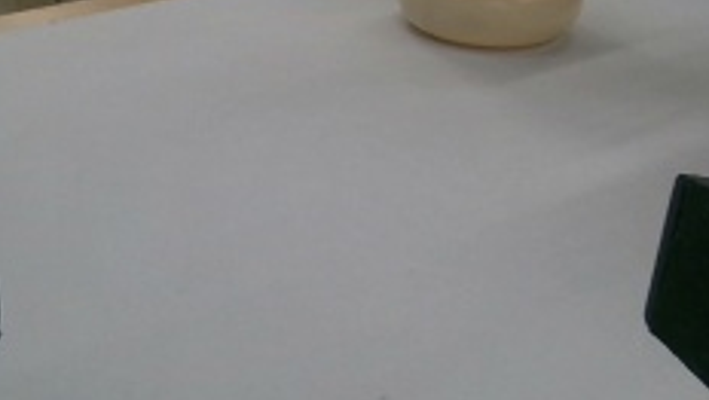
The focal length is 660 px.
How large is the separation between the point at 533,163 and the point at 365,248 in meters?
0.093

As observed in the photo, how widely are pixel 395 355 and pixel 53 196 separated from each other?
0.143 metres

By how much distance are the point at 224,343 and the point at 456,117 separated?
0.557 ft

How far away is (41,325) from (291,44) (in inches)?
9.42

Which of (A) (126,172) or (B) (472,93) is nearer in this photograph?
(A) (126,172)

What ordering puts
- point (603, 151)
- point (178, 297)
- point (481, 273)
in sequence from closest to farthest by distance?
point (178, 297) < point (481, 273) < point (603, 151)

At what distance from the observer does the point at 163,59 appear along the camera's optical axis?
357 millimetres

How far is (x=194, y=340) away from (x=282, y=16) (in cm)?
28.2

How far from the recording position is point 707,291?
3.61 inches

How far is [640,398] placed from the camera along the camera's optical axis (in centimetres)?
18.3

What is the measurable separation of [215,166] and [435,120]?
0.104 m

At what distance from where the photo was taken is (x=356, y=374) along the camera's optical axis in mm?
180

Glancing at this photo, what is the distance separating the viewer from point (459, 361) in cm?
18.7

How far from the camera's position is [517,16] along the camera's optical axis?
1.204 feet

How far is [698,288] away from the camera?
3.67 inches

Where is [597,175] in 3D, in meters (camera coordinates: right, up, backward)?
(0.093, 0.010, -0.275)

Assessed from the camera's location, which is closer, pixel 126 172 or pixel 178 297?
pixel 178 297

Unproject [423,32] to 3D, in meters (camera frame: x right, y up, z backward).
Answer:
(0.039, 0.100, -0.401)

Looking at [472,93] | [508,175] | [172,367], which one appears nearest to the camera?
[172,367]

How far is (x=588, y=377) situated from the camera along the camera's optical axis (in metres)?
0.187

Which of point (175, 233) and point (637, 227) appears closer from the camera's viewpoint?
point (175, 233)

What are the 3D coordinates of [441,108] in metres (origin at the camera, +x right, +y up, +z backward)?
(0.039, 0.043, -0.318)

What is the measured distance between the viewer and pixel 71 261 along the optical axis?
21.0cm
